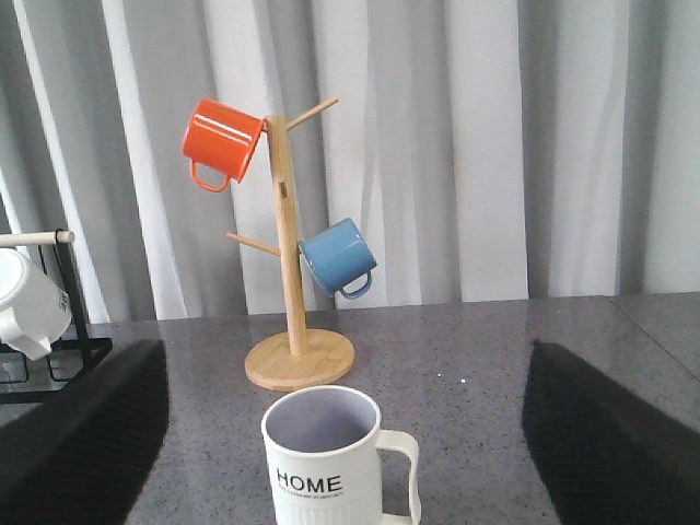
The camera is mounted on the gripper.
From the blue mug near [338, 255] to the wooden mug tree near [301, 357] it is 13.8 centimeters.
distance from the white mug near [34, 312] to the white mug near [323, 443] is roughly 37.3 centimeters
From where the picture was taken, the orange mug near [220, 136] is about 56.3 centimeters away.
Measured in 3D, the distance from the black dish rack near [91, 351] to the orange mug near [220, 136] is 36.2 centimeters.
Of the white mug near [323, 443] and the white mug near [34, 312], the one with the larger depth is the white mug near [34, 312].
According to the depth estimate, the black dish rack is 71.9 centimeters from the camera.
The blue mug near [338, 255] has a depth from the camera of 60.4 centimeters.
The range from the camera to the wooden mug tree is 64.8 centimeters.
